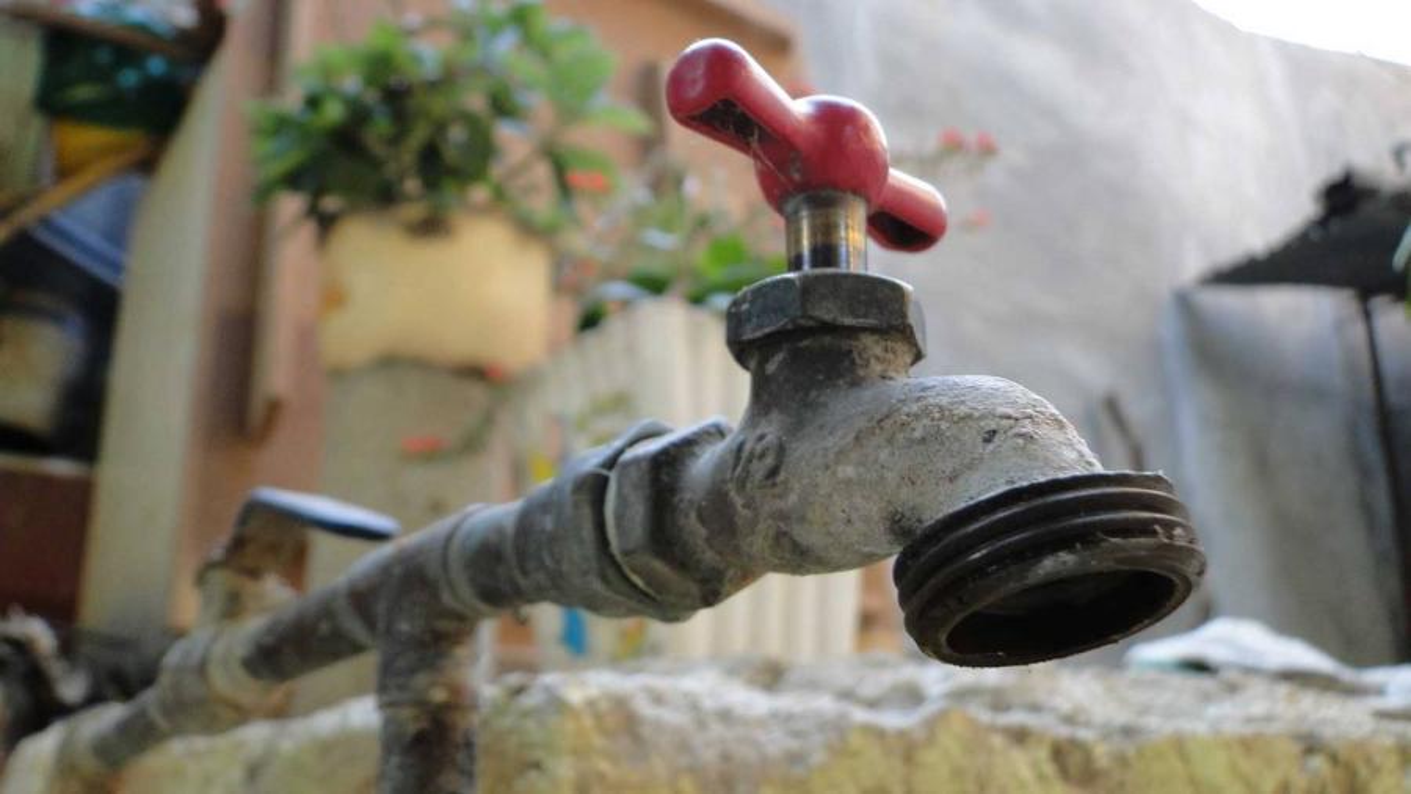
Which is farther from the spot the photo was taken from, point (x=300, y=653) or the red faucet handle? point (x=300, y=653)
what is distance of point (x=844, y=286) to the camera 22.5 centimeters
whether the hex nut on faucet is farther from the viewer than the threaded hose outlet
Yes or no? yes
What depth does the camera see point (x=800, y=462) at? 22.0 centimeters
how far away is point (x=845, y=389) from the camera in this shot 22.3 centimeters
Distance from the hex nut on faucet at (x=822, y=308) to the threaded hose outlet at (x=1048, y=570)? 4.8 centimeters
